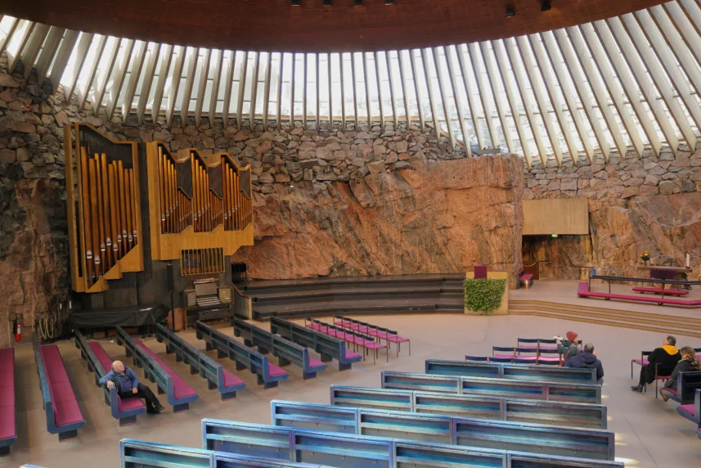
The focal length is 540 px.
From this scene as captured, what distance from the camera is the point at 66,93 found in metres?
12.4

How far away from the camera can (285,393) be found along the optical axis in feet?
22.8

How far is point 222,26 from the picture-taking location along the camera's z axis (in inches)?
387

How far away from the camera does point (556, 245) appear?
1771 cm

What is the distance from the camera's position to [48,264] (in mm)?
10985

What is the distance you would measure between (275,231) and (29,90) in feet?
22.2

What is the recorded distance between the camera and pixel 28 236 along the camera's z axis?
420 inches

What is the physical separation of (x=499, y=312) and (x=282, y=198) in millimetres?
6821

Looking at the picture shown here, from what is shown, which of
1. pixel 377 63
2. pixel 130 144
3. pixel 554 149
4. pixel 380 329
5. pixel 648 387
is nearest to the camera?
pixel 648 387

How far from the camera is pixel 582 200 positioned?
54.6 ft

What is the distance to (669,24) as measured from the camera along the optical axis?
38.3ft

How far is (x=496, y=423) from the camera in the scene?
4.22 metres

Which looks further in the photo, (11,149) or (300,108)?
(300,108)

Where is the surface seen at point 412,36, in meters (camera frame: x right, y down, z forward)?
(1.21, -3.83, 10.54)

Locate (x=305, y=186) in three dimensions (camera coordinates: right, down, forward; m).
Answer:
(-1.30, -1.36, 15.79)

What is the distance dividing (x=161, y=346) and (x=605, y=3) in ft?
32.2

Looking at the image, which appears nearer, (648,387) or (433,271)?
(648,387)

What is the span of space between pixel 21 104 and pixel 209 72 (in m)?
4.62

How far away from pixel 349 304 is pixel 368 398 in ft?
25.6

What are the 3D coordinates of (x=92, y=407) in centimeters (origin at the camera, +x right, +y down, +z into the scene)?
(-313, 211, 663)

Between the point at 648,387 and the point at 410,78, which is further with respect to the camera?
the point at 410,78

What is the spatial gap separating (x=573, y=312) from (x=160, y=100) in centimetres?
1121

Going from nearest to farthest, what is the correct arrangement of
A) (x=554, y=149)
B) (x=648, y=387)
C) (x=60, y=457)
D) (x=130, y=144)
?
(x=60, y=457)
(x=648, y=387)
(x=130, y=144)
(x=554, y=149)
